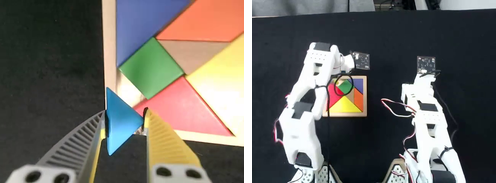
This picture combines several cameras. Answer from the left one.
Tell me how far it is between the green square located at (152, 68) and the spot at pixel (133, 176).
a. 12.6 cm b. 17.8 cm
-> a
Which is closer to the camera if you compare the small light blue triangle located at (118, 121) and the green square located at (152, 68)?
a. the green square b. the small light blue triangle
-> b
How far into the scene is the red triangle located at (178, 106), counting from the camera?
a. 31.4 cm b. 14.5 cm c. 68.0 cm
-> b
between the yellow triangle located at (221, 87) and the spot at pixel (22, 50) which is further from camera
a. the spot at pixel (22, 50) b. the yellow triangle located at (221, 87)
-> a
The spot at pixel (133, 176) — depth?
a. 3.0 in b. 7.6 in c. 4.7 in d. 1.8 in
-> b
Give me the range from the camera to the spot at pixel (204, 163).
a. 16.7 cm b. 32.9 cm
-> a
